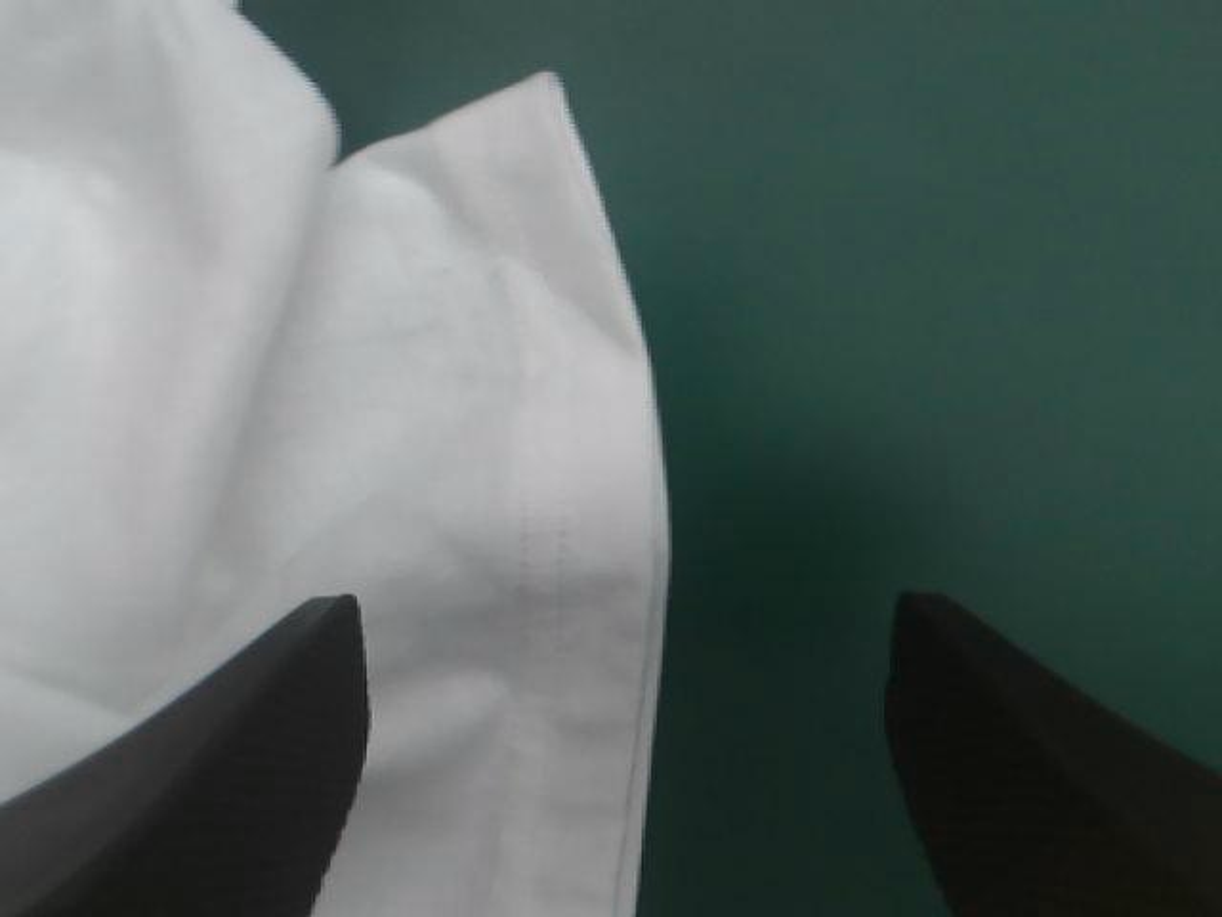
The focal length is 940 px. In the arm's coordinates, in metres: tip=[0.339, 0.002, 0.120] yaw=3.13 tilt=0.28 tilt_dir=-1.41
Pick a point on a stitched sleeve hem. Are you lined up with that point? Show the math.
Stitched sleeve hem: pixel (575, 554)
Spot straight below the gripper: (627, 577)
Gap right in the image ≈ -0.009 m
Gap up in the image ≈ 0.004 m
Image right, in the arm's axes = (cos(yaw), sin(yaw)) = (cos(3.13), sin(3.13)) = (-1.000, 0.012)
Image up, in the arm's axes = (-sin(yaw), cos(yaw)) = (-0.012, -1.000)
Move = gap right · image right + gap up · image up = -0.009 · (-1.000, 0.012) + 0.004 · (-0.012, -1.000) = (0.009, -0.004) m
New position = tip + move = (0.339, 0.002) + (0.009, -0.004) = (0.348, -0.002) m
Distance to move = √(0.009² + (-0.004)²) = 0.010 m
Lined up (within 0.02 m)? 0.010 < 0.02, so yes
